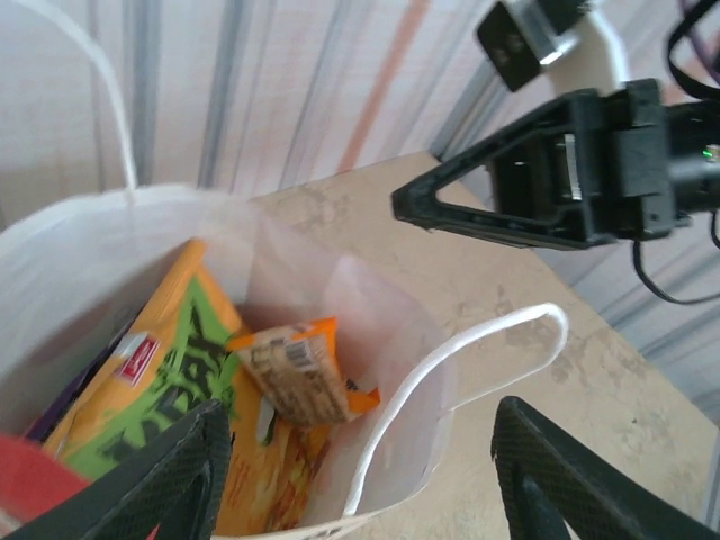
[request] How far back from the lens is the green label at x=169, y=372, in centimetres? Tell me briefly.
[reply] Depth: 24.4cm.
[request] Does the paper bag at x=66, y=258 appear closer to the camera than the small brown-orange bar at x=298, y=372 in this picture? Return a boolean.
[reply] true
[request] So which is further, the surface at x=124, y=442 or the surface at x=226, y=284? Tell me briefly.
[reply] Looks like the surface at x=226, y=284.
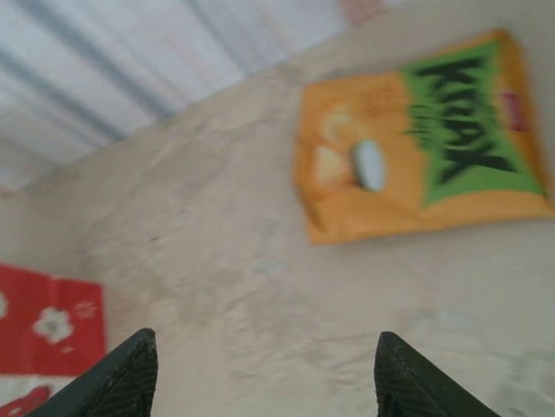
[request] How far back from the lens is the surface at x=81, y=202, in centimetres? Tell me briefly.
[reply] Depth: 53.3cm.
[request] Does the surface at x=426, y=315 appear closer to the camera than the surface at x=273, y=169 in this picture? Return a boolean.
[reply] true
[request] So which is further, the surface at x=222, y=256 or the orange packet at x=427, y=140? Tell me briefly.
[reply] Looks like the surface at x=222, y=256.
